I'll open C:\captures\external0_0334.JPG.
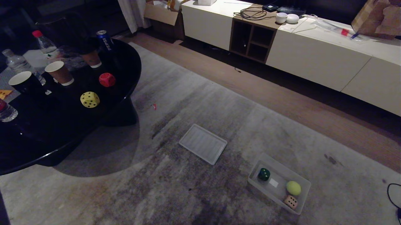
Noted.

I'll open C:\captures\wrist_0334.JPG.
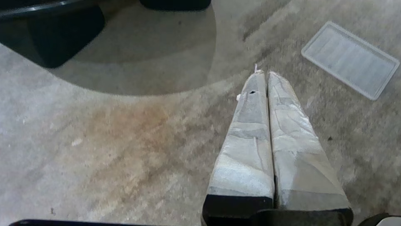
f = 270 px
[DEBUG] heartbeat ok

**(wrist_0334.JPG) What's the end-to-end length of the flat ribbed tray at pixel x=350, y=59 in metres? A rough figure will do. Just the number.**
0.28

